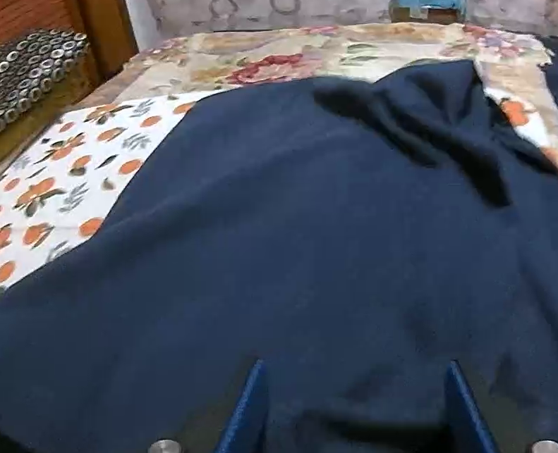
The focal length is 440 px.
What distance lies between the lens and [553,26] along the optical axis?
154.4cm

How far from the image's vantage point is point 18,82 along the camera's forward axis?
1.465ft

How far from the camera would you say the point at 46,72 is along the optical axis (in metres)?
0.448

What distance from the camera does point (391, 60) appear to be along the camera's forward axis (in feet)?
3.647

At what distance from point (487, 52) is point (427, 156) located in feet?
3.674

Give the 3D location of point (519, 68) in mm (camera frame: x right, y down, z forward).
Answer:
(624, -441, 1015)

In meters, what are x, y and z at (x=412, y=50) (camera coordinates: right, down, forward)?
(0.363, -0.513, 1.166)

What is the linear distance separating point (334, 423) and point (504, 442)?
7.1 cm

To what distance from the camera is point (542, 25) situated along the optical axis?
1557 mm

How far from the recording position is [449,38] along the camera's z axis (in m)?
1.218

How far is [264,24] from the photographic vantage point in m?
1.946

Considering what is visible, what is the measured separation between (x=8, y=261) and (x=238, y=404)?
29.2 centimetres

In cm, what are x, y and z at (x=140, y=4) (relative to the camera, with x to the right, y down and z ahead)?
(-74.7, -112.9, 200.1)

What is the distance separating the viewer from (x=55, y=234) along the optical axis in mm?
313

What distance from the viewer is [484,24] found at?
1.654 m
